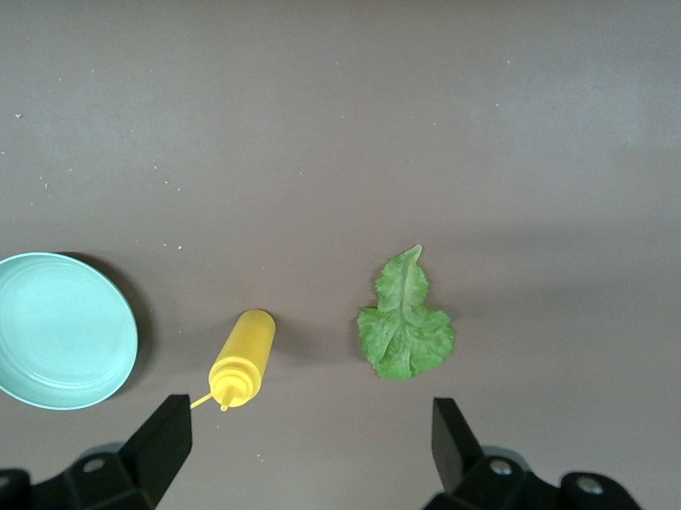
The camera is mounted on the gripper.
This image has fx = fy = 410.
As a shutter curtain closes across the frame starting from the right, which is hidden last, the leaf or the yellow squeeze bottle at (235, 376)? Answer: the yellow squeeze bottle
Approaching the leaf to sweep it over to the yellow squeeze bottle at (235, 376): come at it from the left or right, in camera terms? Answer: right
